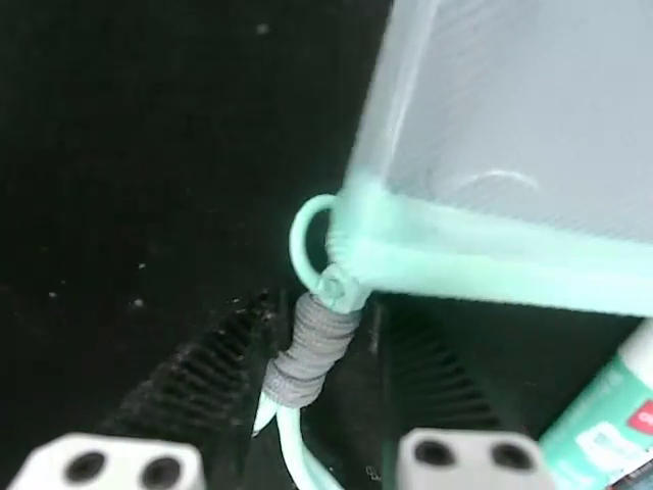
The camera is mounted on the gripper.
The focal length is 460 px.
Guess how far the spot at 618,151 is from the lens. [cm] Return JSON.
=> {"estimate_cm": 10.7}
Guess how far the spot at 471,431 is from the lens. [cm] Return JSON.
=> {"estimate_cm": 8.5}
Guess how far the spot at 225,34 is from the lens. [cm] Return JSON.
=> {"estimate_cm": 9.6}
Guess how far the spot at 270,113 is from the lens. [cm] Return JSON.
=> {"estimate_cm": 10.3}
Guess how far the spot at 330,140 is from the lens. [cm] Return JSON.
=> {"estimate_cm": 10.6}
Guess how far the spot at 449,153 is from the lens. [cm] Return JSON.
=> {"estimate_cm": 10.8}
